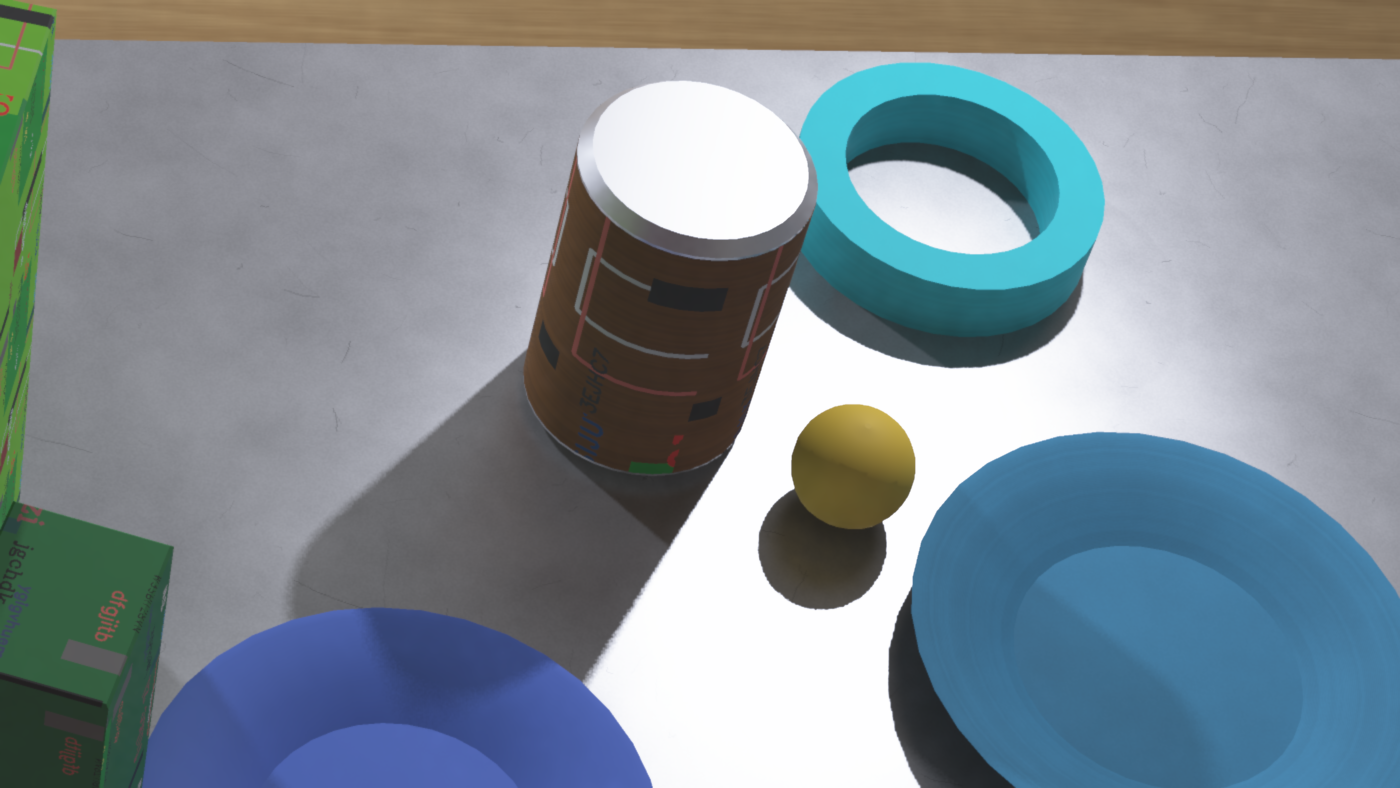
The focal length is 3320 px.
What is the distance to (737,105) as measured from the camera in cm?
101.5

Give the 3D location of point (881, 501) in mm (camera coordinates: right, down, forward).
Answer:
(57, 34, 1036)

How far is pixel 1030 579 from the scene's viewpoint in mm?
1054

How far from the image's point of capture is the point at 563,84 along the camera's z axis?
3.827 ft

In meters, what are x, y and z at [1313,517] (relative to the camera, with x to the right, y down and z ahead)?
(0.199, 0.040, 1.079)

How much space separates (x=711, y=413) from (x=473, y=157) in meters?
0.154

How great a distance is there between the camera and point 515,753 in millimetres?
969

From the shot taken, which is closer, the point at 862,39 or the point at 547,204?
the point at 547,204

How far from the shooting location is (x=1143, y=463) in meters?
1.083

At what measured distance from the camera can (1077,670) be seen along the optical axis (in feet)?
3.395

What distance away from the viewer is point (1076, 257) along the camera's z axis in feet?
3.695

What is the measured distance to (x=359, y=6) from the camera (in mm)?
2122

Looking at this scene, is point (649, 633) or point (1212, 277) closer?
point (649, 633)

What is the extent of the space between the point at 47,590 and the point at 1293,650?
455 millimetres

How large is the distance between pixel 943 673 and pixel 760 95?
0.870ft

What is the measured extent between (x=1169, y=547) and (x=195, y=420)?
315mm

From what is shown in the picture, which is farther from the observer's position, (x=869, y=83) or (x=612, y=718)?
(x=869, y=83)

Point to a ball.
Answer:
(853,466)
